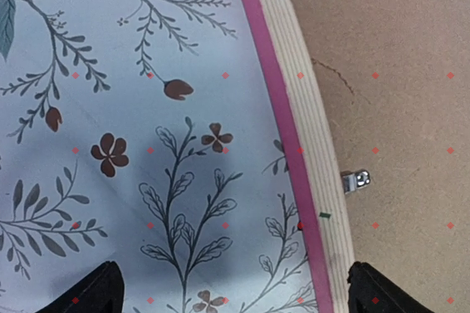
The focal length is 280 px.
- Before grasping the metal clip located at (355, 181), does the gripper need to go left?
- no
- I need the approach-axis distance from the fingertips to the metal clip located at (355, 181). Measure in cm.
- 3.3 cm
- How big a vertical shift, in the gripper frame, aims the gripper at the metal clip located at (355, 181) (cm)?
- up: 2.1 cm
